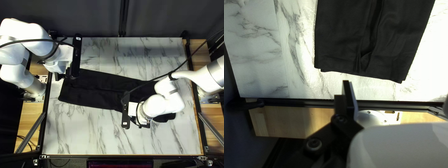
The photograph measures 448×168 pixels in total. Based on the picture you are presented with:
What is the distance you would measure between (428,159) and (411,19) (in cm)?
37.0

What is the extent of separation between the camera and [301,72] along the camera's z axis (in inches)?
18.13

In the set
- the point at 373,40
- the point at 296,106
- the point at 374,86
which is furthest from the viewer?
the point at 296,106

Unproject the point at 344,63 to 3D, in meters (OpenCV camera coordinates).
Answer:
(0.020, -0.050, 0.427)

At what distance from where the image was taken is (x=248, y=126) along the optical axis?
59.8cm

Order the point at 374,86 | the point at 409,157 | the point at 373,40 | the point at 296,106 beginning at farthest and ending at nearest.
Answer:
1. the point at 296,106
2. the point at 374,86
3. the point at 373,40
4. the point at 409,157

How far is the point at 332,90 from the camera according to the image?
475mm

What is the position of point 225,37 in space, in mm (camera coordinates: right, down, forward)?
(-289, -122, 435)

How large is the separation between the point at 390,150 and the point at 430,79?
1.395 ft

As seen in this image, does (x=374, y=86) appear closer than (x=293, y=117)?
Yes

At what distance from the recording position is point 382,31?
388mm

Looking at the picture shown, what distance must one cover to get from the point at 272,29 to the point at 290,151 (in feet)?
2.041

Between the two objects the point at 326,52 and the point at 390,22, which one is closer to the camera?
the point at 390,22

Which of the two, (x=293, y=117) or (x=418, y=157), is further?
(x=293, y=117)

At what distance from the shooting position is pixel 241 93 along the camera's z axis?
50.4 cm

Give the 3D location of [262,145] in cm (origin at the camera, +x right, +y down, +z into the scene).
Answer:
(-30.9, 25.7, 69.7)

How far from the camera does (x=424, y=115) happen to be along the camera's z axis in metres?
0.473

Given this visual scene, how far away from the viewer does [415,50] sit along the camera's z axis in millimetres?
397

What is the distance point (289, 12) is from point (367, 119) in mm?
327

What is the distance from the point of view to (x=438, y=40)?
1.307 ft

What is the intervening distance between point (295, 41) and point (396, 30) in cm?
24.0

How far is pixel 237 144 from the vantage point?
1.778 ft

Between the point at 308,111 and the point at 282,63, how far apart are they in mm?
166
